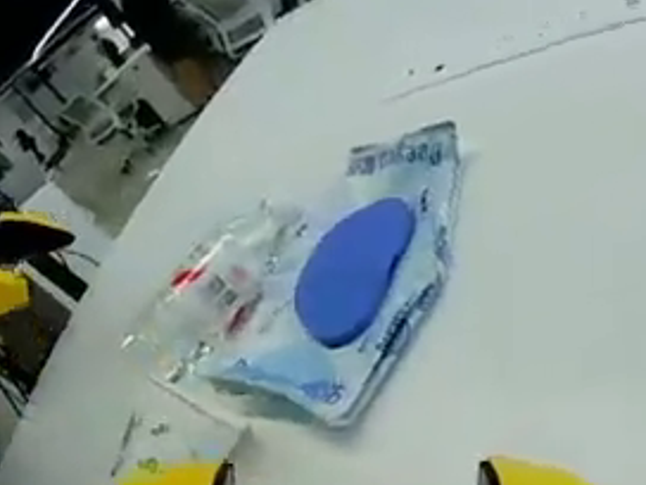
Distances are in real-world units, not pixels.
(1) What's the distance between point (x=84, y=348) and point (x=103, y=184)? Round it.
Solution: The distance is about 444 centimetres.
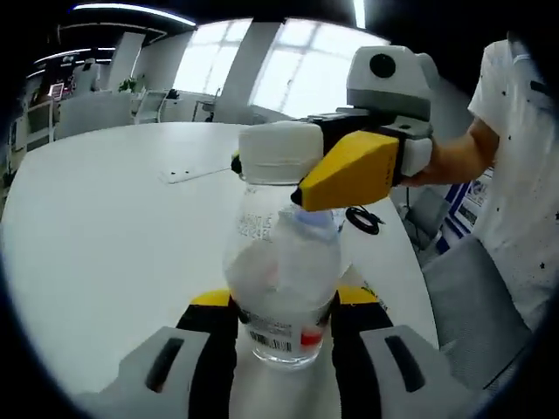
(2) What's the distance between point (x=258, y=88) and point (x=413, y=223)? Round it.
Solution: The distance is about 295 centimetres.
